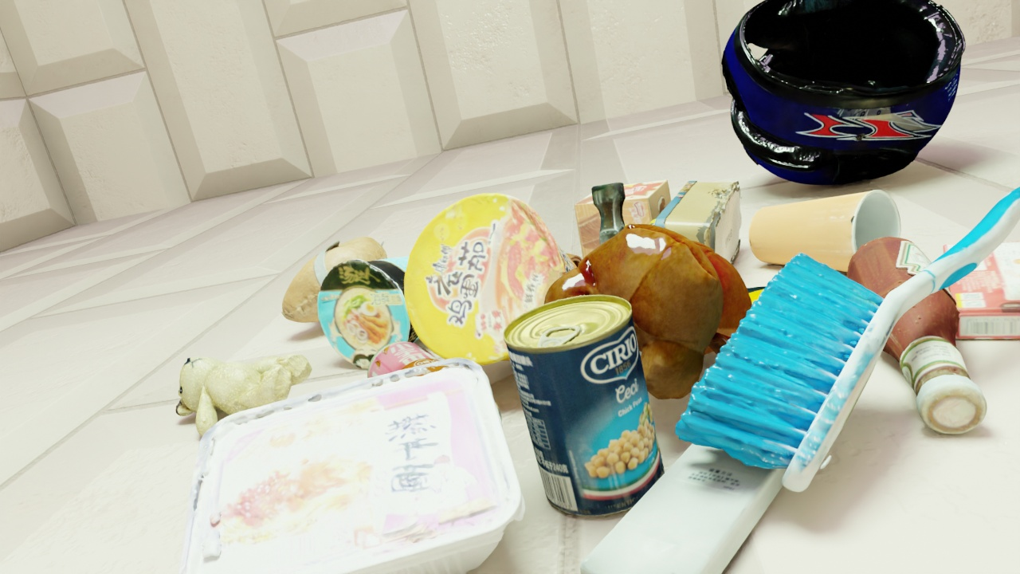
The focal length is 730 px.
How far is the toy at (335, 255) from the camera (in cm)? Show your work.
Edge pixels: (285, 317), (370, 237)
Physical size ≈ 14.9 cm
Apparent size = √((370 - 285)² + (317 - 237)²) = 117 px
Distance from the camera = focal length · physical size / apparent size = 730 · 14.9 / 117 = 93.0 cm
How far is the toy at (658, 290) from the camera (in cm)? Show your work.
Edge pixels: (559, 277), (690, 392)
Physical size ≈ 12.8 cm
Apparent size = √((690 - 559)² + (392 - 277)²) = 174 px
Distance from the camera = focal length · physical size / apparent size = 730 · 12.8 / 174 = 53.7 cm
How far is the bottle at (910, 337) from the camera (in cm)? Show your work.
Edge pixels: (876, 239), (972, 429)
Physical size ≈ 14.6 cm
Apparent size = √((972 - 876)² + (429 - 239)²) = 213 px
Distance from the camera = focal length · physical size / apparent size = 730 · 14.6 / 213 = 50.0 cm
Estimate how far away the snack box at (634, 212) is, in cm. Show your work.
Edge pixels: (577, 230), (668, 185)
Physical size ≈ 12.7 cm
Apparent size = √((668 - 577)² + (230 - 185)²) = 102 px
Distance from the camera = focal length · physical size / apparent size = 730 · 12.7 / 102 = 90.9 cm
